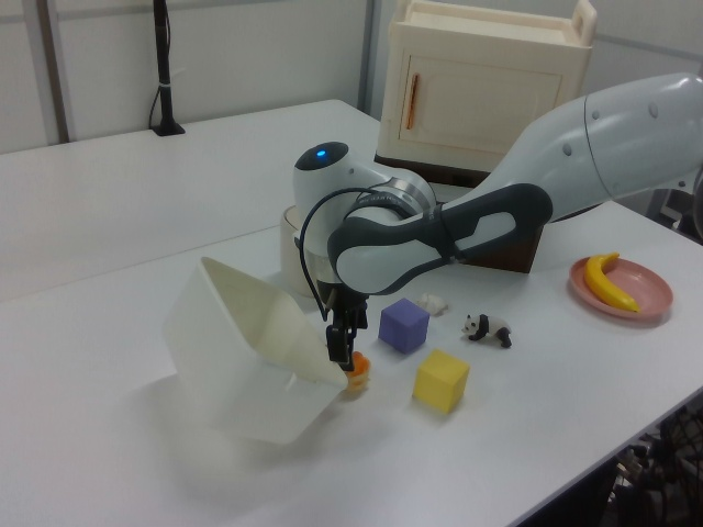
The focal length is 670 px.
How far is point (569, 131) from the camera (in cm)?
65.7
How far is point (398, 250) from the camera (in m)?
0.725
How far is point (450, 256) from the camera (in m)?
0.717
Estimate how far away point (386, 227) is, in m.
0.733
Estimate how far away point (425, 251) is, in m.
0.718
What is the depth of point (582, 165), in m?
0.652
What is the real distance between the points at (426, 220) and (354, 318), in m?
0.298
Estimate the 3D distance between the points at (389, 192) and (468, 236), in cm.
13.3
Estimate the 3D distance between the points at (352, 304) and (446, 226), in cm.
27.4
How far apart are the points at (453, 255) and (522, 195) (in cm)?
9.9
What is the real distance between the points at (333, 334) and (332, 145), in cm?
26.5
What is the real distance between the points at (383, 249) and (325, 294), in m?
0.224
